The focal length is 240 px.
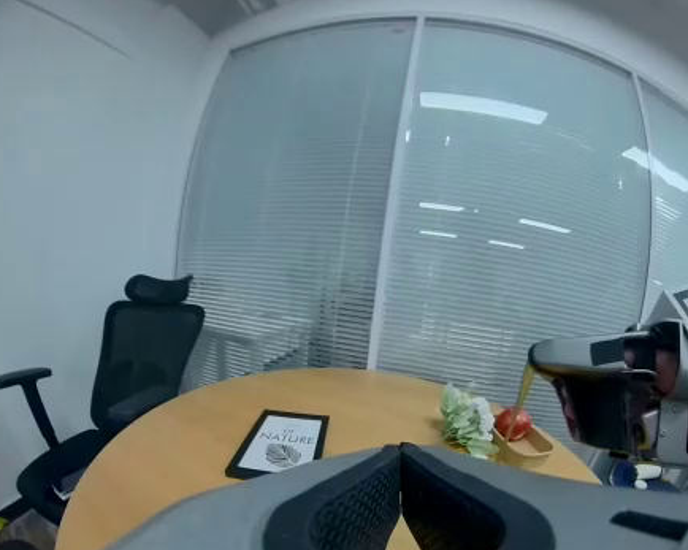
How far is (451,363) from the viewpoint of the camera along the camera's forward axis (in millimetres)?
756

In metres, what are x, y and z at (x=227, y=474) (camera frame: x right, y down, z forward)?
(-0.201, 0.299, 0.288)

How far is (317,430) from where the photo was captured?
425 mm

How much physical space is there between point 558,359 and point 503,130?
0.96 metres

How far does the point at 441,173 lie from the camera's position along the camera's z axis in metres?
0.81

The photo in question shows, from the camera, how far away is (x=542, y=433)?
0.34 metres

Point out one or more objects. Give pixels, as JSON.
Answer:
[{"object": "spoon", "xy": [527, 385]}]

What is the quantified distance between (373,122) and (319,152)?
24.1 cm

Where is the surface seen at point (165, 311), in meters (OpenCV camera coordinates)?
(-0.778, 0.124, 0.951)

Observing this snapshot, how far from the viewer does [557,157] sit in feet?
2.21

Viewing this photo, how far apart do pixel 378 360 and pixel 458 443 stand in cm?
47.6

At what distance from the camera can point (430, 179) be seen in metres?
0.82

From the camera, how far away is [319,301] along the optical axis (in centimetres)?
94.2

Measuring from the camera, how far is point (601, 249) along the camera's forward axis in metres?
0.60

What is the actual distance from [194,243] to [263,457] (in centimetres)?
111.9

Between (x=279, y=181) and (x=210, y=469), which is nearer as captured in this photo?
(x=210, y=469)

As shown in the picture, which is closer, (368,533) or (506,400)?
(368,533)
